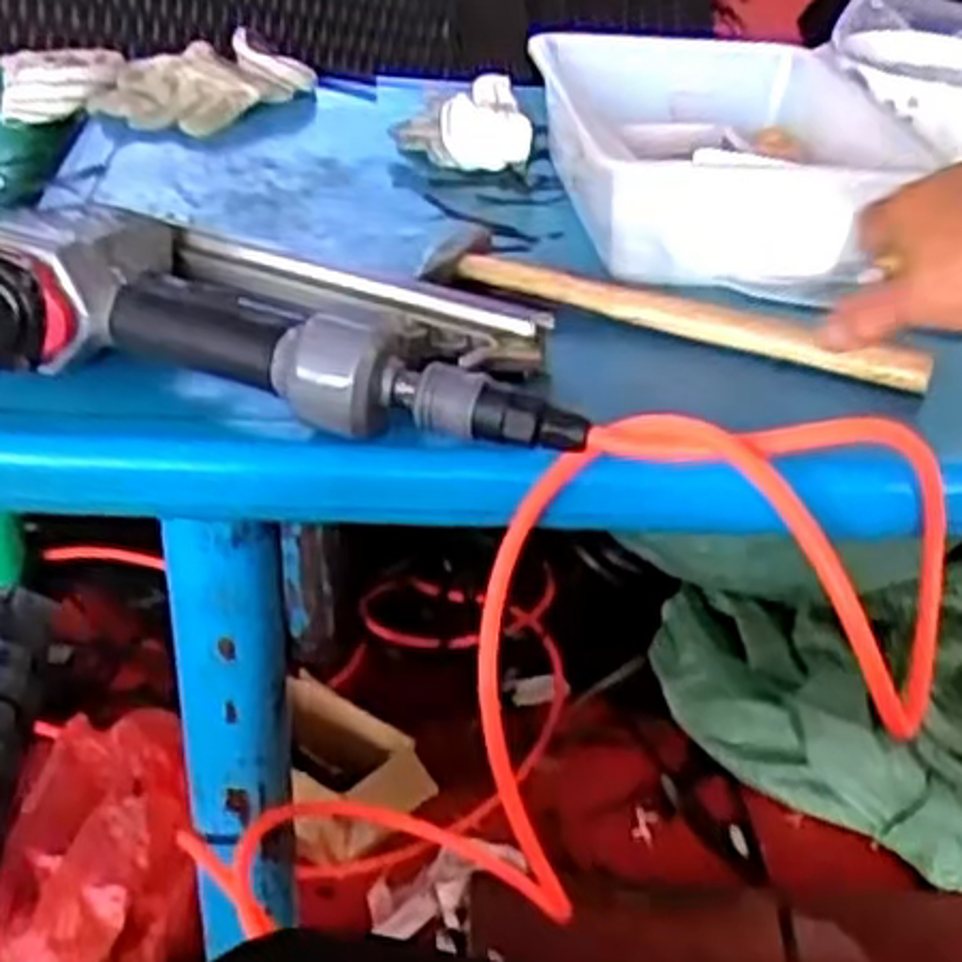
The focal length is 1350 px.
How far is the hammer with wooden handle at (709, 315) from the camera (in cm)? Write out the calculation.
Edge pixels: (438, 253), (930, 377)
True size ≈ 27.1 cm
Size in the image = √((930 - 438)² + (377 - 253)²) = 507 px
Distance from the camera = focal length × true size / size in the image = 1350 × 27.1 / 507 = 72.2 cm
